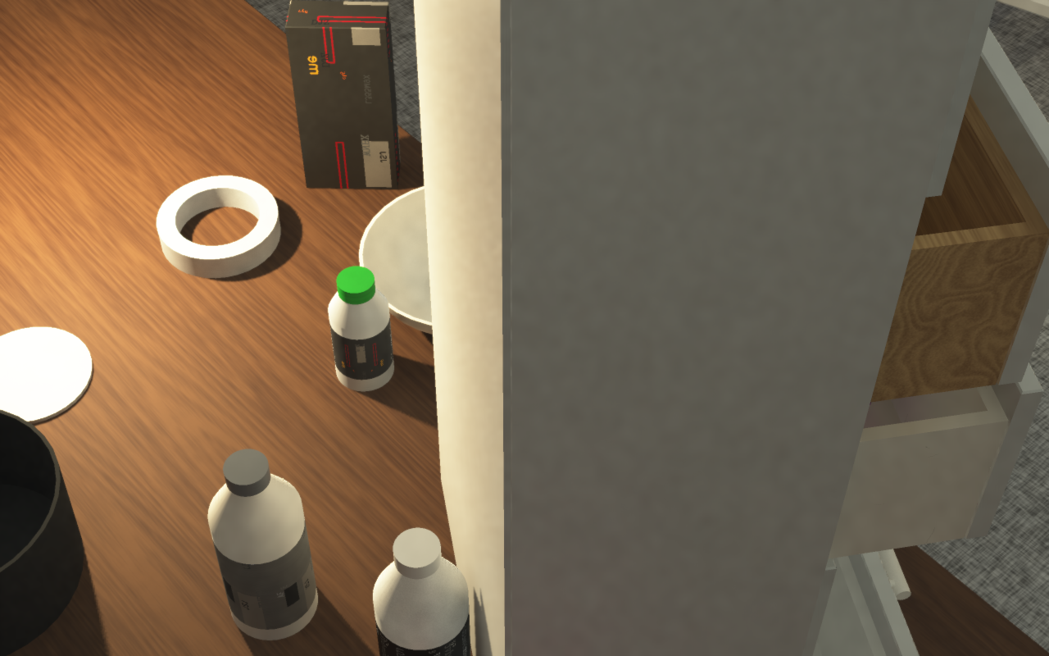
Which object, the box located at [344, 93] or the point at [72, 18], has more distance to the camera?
point at [72, 18]
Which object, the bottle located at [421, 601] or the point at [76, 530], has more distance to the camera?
point at [76, 530]
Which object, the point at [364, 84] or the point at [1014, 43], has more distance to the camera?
point at [1014, 43]
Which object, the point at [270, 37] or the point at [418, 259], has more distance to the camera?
point at [270, 37]
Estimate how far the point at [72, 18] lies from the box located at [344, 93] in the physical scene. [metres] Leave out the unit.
0.43
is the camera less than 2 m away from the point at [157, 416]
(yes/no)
yes
